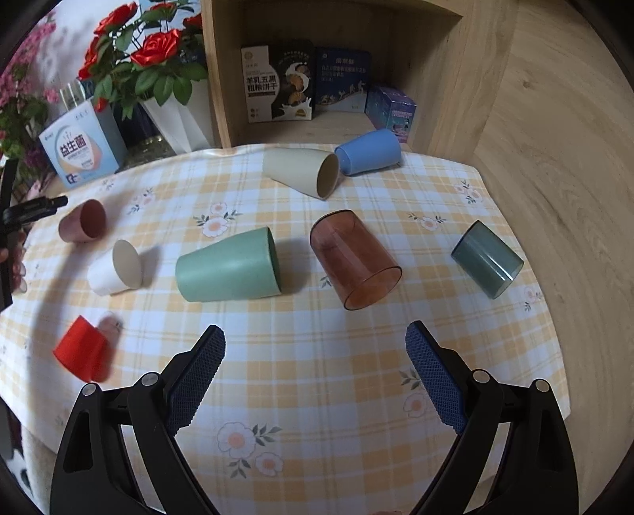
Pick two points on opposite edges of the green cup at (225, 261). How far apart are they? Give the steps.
Actual size: about 6.2 cm
Endpoints: (221, 240), (233, 300)
Size in the image = sqrt((233 - 221)^2 + (300 - 240)^2) = 61 px
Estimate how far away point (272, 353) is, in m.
0.23
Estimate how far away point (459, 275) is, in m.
0.29
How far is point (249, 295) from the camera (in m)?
0.24
